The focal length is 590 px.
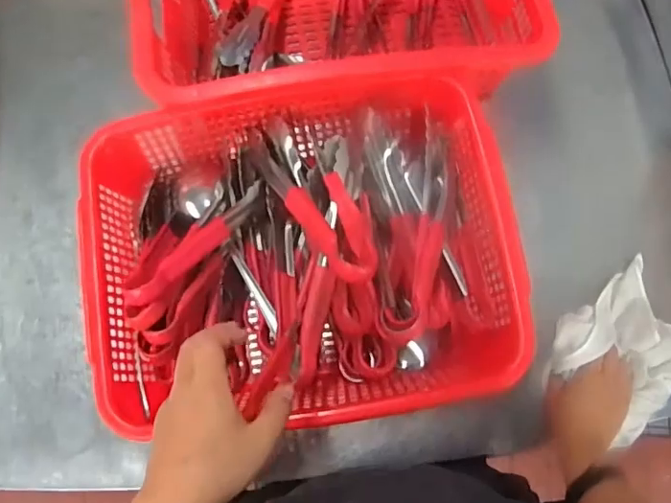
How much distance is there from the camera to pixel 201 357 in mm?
400

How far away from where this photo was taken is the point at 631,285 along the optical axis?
26.70 inches

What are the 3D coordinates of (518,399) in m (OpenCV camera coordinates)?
(0.215, 0.164, 0.643)

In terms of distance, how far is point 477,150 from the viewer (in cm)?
59.8

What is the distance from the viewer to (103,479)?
63.4cm

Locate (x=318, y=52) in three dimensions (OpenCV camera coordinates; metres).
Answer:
(-0.016, -0.267, 0.761)

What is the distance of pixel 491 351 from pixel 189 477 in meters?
0.35

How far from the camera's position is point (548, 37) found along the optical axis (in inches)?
24.09

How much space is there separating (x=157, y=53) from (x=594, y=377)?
599 mm

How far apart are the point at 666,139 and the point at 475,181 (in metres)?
0.38

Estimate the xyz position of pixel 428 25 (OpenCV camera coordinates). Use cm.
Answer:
(13.6, -30.8, 76.1)

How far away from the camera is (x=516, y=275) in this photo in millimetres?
559

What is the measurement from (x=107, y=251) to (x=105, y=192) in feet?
0.23

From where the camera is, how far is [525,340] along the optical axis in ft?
1.81

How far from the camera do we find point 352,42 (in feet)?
2.42

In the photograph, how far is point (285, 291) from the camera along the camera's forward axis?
1.870 feet
